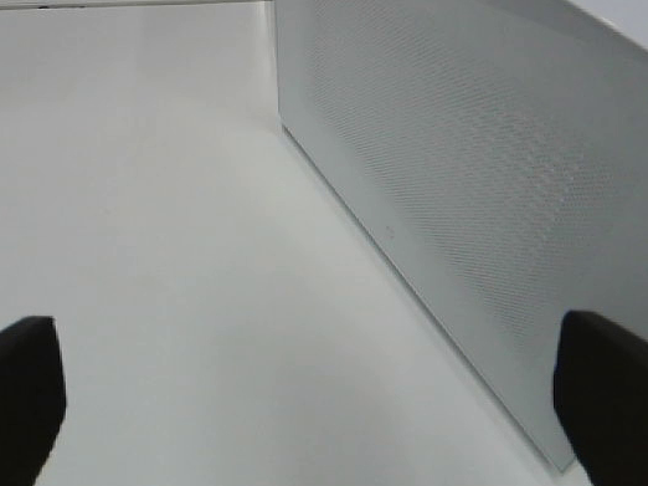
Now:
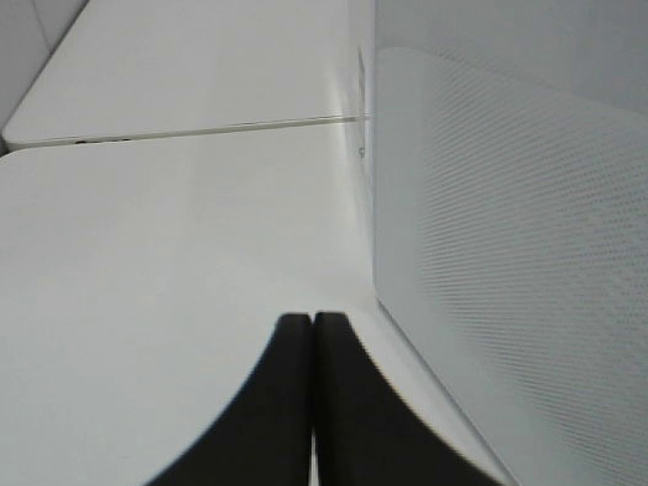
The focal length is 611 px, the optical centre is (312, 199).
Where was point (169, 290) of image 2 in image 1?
[127, 117]
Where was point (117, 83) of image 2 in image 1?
out of view
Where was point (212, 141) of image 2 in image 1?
[156, 11]
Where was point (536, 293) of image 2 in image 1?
[358, 86]
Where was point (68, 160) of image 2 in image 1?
[35, 22]
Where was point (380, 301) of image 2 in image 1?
[284, 125]
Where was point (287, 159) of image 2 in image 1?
[218, 28]
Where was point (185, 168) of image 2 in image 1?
[135, 31]
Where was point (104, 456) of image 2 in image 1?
[89, 213]
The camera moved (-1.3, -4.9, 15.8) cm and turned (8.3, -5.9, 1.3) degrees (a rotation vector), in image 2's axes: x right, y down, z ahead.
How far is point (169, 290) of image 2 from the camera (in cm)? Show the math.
In image 1: (127, 117)
Lens distortion: small
Without the rotation = (127, 117) rotated by (-8.3, 5.9, -1.3) degrees = (194, 210)
Shift in y = 210 − 290 = -80 px
Pixels from centre = 210 − 199 = 11 px
Depth = (focal length × move down − pixels from centre × move ahead) / shift = (611 × (-4.9) − 11 × 15.8) / (-80) = (-2993.9 − 173.8) / (-80) = -3167.7 / (-80) = 39.6 cm
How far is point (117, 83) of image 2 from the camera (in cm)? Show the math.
In image 1: out of view, so can't triangulate
Depth by eye ≈ 62.8 cm
